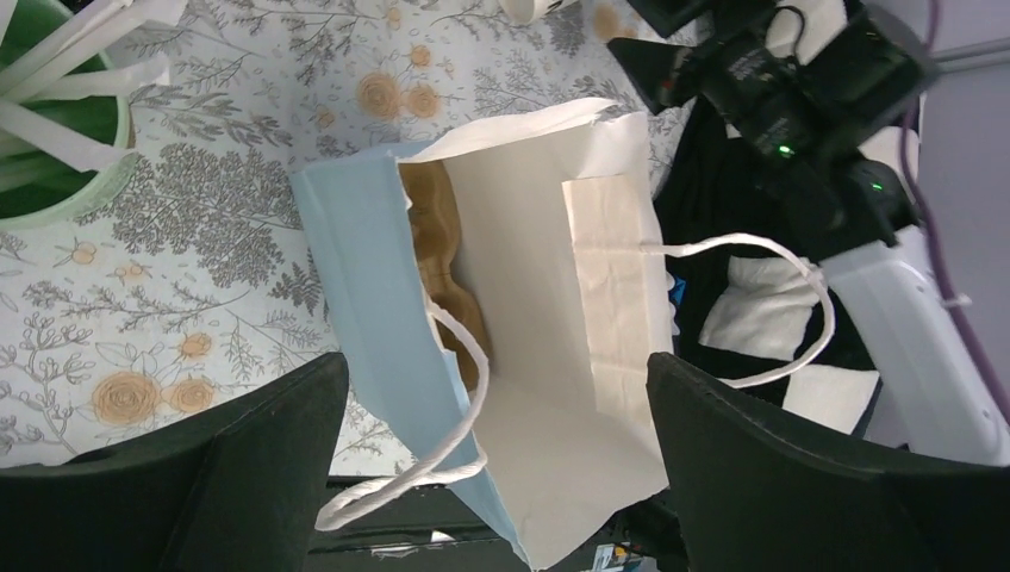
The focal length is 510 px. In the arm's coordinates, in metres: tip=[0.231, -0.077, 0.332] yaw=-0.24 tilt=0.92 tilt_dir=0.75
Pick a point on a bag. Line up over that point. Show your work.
Bag: pixel (548, 167)
Where the gripper would land: (271, 267)
Error right in the image: about 0.110 m
Error up in the image: about 0.068 m
Image right, in the arm's axes = (cos(yaw), sin(yaw)) = (cos(-0.24), sin(-0.24)) = (0.971, -0.238)
Image up, in the arm's axes = (-sin(yaw), cos(yaw)) = (0.238, 0.971)
Move = error right * image right + error up * image up = 0.110 * (0.971, -0.238) + 0.068 * (0.238, 0.971) = (0.123, 0.040) m
Goal = tip + move = (0.231, -0.077) + (0.123, 0.040) = (0.354, -0.037) m
Length of the move = sqrt(0.123^2 + 0.040^2) = 0.129 m
Lined up already (within 0.02 m)? 0.129 >= 0.02, so no
